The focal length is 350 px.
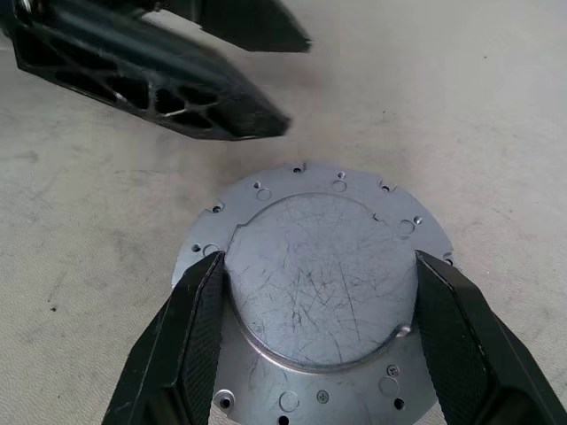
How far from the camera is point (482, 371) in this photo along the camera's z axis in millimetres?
65

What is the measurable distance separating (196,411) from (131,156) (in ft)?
0.441

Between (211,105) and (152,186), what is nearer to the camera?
(211,105)

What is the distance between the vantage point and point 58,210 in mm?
154

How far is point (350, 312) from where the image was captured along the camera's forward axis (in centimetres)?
9.3

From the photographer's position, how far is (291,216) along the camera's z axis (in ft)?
0.357

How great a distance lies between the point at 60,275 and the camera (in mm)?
137

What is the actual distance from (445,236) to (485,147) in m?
0.095

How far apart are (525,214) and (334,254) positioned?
0.366 feet

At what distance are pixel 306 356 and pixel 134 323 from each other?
7.3 cm

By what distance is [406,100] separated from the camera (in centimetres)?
19.5

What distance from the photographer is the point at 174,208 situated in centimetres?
15.5

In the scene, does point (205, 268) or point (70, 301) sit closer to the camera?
point (205, 268)

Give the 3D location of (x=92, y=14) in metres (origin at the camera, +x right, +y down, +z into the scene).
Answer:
(-0.044, -0.046, 0.081)

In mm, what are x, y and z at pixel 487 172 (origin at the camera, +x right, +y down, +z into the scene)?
(102, -20, 170)

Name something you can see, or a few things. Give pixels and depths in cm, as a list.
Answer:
- lid [292,181]: 11.8 cm

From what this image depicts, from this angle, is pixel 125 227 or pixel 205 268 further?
pixel 125 227

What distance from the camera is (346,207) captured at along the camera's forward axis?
0.111 m
